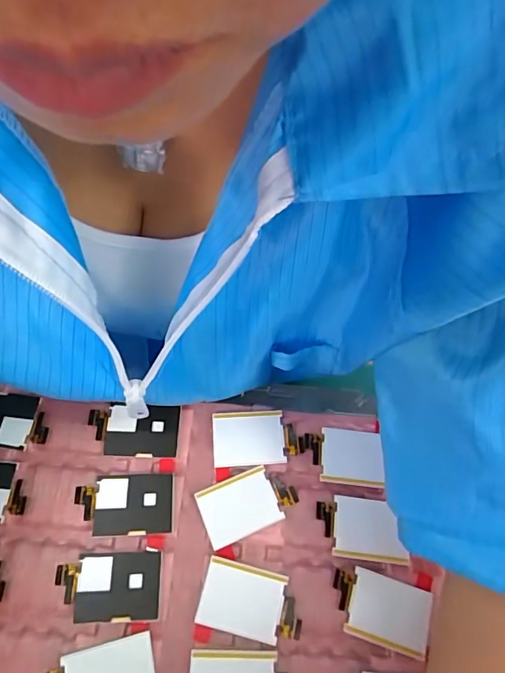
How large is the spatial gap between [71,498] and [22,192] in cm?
20.1

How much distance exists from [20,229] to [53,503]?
194 millimetres

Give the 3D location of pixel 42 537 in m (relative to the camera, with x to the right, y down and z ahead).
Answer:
(-0.124, 0.119, 0.273)

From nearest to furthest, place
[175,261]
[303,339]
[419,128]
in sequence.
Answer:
[419,128] → [175,261] → [303,339]

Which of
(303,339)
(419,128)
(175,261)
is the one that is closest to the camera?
(419,128)

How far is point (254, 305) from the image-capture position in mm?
233

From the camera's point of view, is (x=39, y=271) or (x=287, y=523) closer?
(x=39, y=271)

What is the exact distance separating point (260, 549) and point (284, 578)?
21 millimetres

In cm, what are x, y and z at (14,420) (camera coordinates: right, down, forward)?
(-15.3, 5.4, 29.6)

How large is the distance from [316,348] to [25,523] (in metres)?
0.203

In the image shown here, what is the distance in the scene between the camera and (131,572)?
0.866ft

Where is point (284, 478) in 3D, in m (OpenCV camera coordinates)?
(0.021, 0.091, 0.297)

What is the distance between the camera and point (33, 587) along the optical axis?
0.860 ft

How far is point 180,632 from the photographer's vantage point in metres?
0.258

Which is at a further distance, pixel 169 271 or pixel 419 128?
pixel 169 271

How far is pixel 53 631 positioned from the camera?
253 millimetres

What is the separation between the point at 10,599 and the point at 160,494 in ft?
0.317

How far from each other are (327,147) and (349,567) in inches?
9.40

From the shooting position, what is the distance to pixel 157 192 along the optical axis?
247 millimetres

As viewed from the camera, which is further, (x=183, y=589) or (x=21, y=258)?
(x=183, y=589)

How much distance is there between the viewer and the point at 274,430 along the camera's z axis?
1.006 ft

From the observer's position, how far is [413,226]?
179 mm

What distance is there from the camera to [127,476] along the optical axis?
287 millimetres
